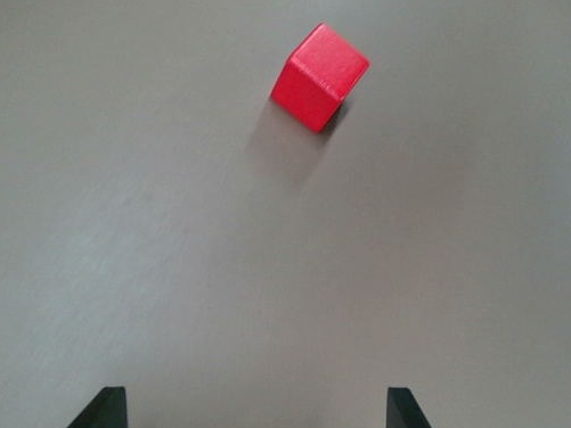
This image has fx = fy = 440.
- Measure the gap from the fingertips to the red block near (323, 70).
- Approx. 237mm.
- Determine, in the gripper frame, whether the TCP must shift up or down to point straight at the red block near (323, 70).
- Up.
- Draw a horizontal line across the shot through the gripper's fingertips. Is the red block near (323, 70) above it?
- Yes.
